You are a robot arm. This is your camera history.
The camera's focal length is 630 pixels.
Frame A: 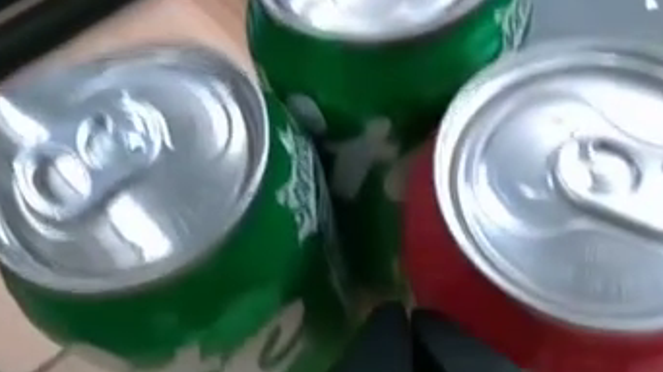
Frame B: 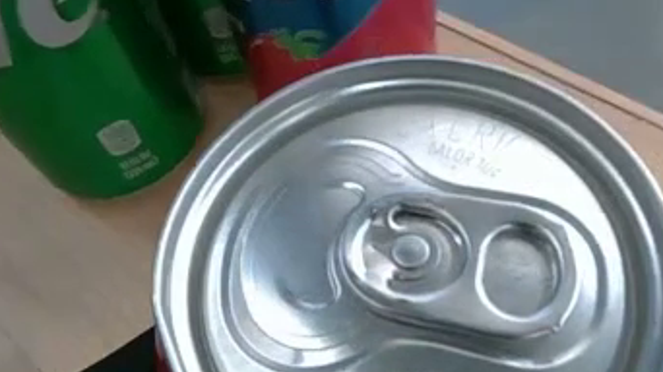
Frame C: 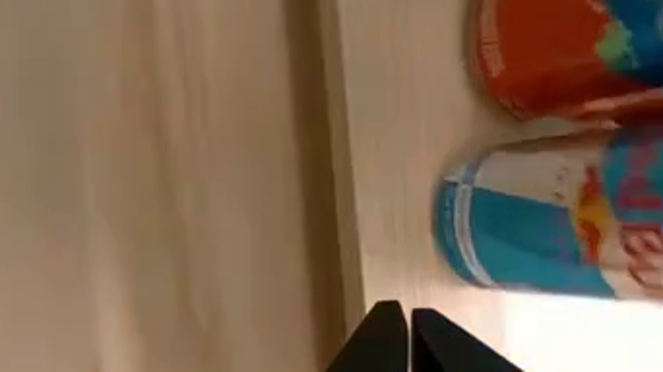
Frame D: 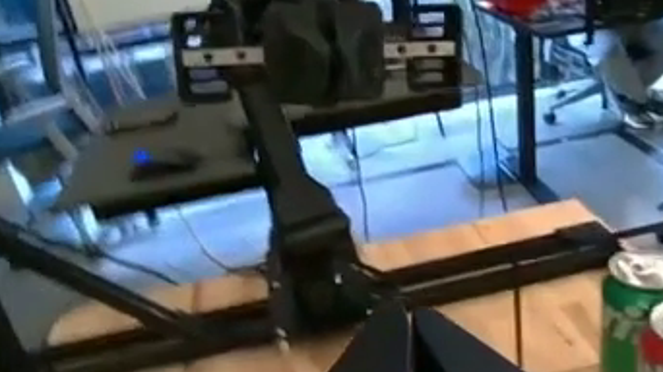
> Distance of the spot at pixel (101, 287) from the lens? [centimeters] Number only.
69.9
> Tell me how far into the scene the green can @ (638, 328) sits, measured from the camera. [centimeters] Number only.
45.0
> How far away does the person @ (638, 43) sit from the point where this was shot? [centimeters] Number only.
305.5
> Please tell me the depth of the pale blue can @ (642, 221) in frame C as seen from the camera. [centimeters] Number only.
16.7
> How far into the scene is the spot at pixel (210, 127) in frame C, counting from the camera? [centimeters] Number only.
22.8
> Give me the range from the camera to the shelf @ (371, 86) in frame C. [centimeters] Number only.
21.2
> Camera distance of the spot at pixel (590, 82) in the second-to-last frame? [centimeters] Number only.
19.7
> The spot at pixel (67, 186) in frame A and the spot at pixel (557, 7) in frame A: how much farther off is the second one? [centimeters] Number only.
139.8
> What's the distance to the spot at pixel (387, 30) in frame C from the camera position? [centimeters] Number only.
21.6
